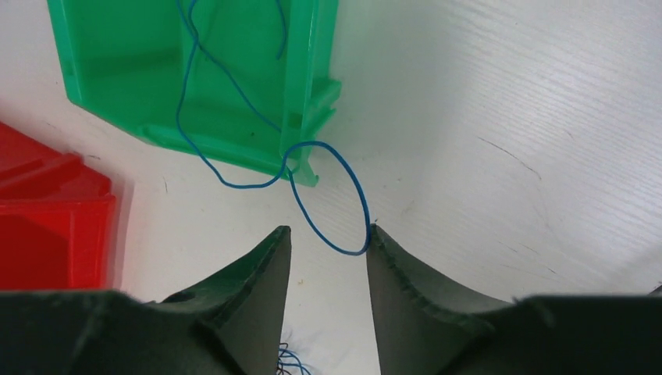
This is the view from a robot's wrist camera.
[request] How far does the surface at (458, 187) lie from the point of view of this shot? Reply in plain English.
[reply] The surface at (458, 187) sits about 22.5 cm away.
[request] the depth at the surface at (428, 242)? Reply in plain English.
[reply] Approximately 24.8 cm.
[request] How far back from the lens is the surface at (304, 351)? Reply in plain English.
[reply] That's 33.3 cm.
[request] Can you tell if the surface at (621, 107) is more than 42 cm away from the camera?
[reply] no
